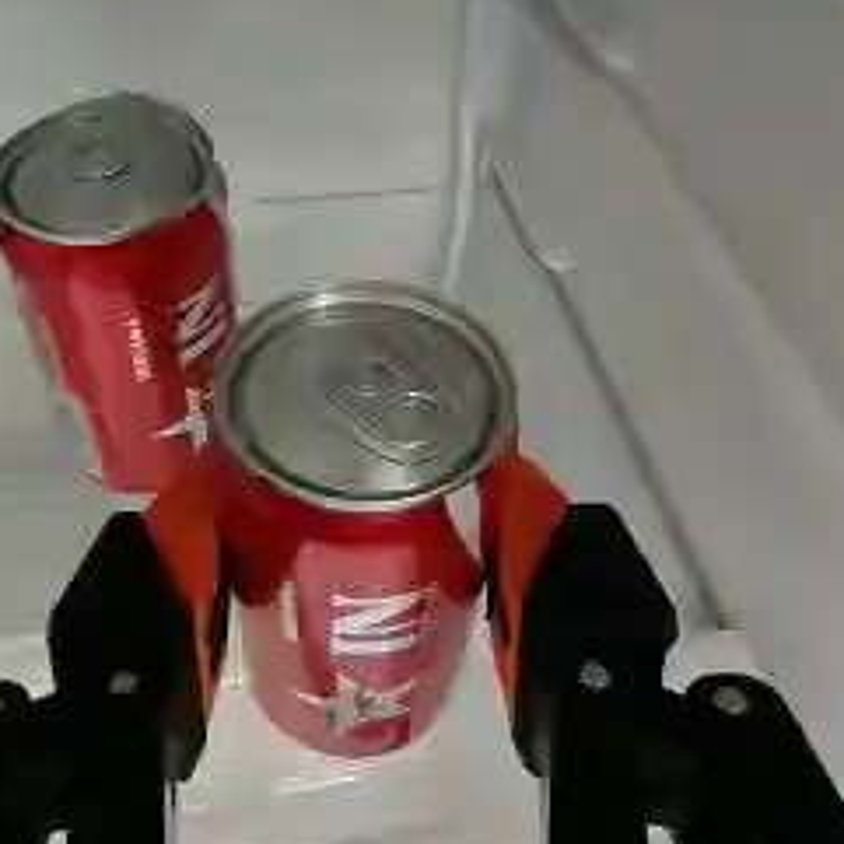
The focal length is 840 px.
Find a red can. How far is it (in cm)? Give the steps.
Location: (110, 229)
Opposite edges: (29, 326), (228, 257)
Apparent size = √((228 − 29)² + (326 − 257)²) = 211 px
Physical size ≈ 4.9 cm
Distance = focal length × physical size ÷ apparent size = 840 × 4.9 ÷ 211 = 19.5 cm
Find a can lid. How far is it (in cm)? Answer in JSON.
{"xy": [120, 162], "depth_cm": 19.4}
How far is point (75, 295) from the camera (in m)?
0.187
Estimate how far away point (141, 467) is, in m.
0.228
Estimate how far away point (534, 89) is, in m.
0.318
